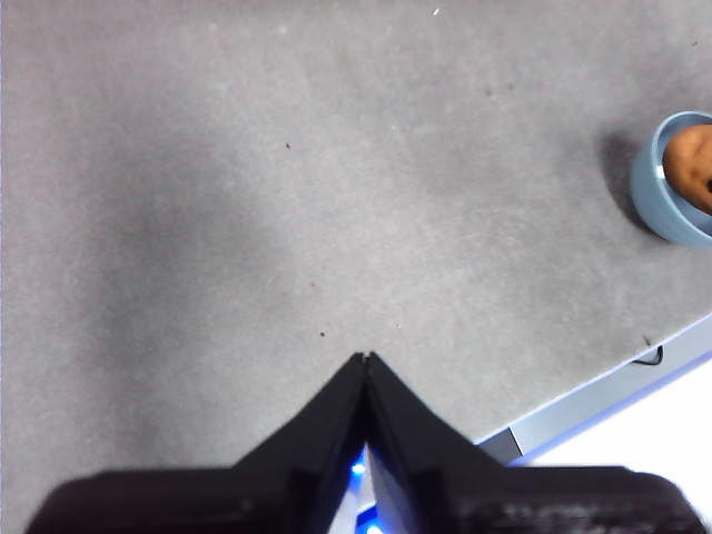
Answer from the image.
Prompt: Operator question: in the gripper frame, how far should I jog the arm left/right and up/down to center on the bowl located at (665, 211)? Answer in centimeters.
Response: Right: 24.0 cm, down: 2.9 cm

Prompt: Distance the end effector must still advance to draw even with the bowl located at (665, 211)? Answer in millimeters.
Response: Roughly 291 mm

